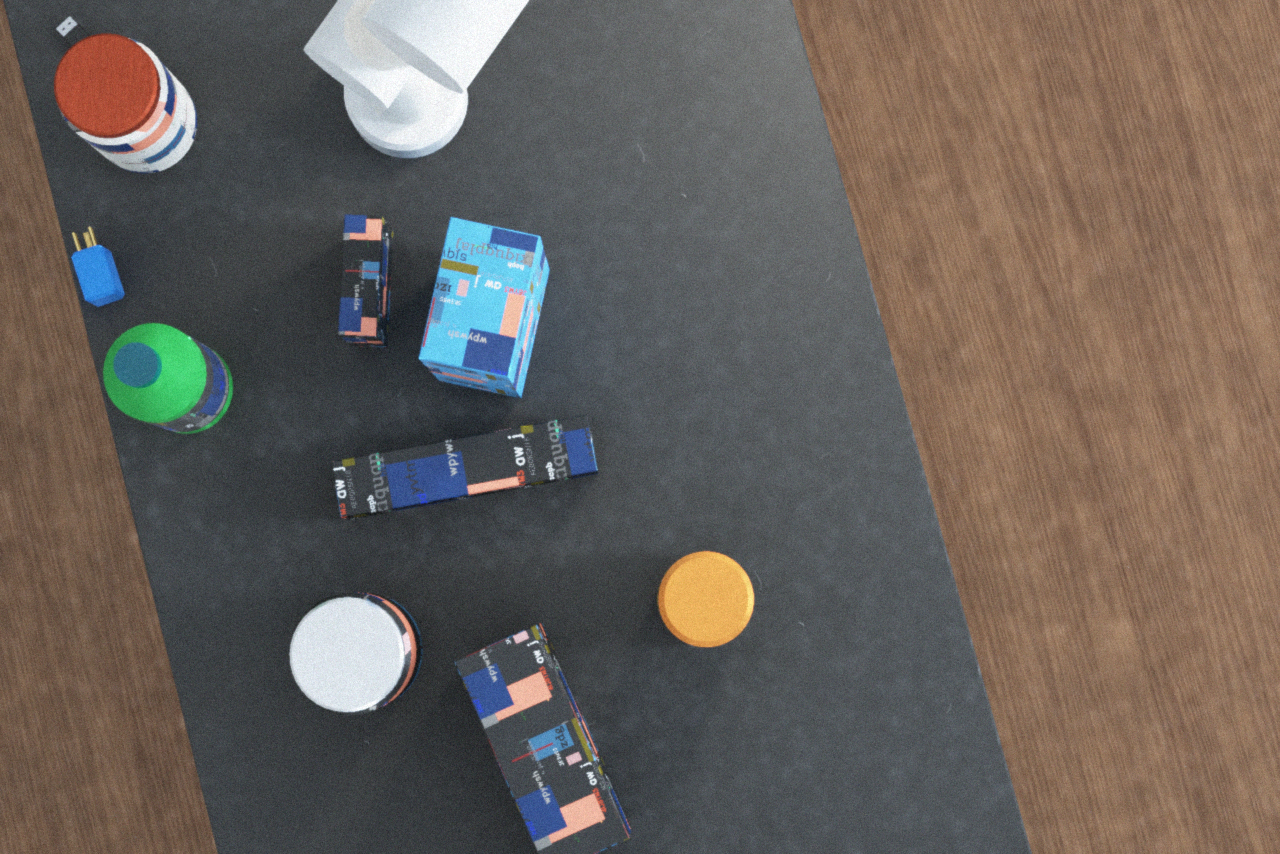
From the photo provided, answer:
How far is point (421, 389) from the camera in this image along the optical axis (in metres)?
1.607

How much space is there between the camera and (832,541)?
62.89 inches

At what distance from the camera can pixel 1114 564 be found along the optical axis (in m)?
2.212

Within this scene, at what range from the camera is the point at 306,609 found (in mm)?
1593

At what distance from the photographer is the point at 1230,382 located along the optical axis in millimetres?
2227

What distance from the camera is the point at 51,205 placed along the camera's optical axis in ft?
7.354

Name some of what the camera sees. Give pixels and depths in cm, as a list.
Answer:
- jar [355, 652]: 148.6 cm
- box [544, 745]: 149.3 cm

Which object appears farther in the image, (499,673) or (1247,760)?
(1247,760)

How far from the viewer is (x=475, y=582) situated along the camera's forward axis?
1.595m

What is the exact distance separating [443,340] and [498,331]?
38 mm

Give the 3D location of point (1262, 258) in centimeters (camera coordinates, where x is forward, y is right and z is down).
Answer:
(223.7, 65.3, -17.7)

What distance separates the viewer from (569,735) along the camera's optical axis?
1.494 m

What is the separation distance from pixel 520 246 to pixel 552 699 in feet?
1.041

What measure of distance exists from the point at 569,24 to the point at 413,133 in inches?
5.95

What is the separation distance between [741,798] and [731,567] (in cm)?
20.9

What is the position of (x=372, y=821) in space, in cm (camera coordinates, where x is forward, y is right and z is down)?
(158.1, -19.8, 29.2)

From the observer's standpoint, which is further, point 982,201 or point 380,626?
point 982,201

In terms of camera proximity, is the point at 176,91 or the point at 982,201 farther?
the point at 982,201
